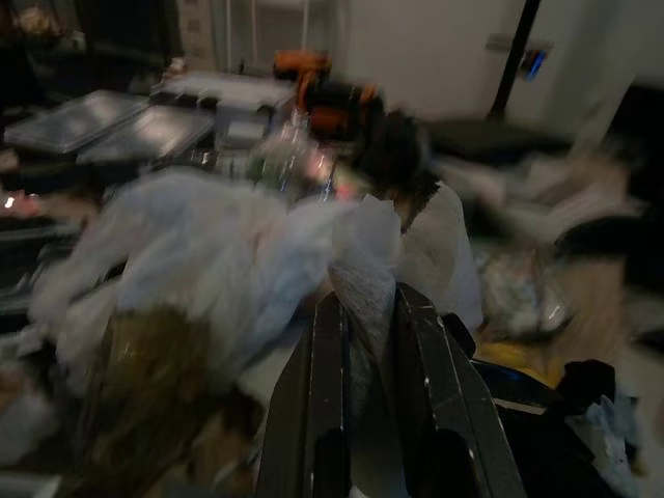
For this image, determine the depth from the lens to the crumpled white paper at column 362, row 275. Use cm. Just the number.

9.2

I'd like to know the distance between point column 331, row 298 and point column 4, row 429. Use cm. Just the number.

21.6

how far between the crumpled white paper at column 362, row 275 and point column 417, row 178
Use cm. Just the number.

40.9

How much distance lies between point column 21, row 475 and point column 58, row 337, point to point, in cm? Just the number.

6.3

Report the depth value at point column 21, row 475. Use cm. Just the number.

19.8

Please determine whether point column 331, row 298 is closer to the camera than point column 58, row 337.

yes

